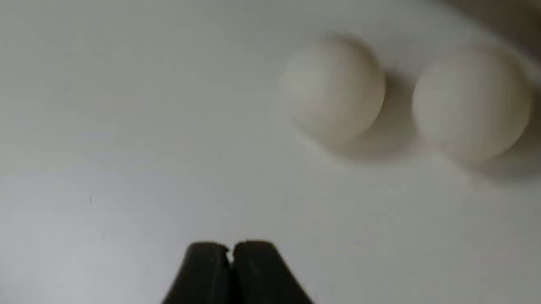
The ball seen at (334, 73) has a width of 37 mm.
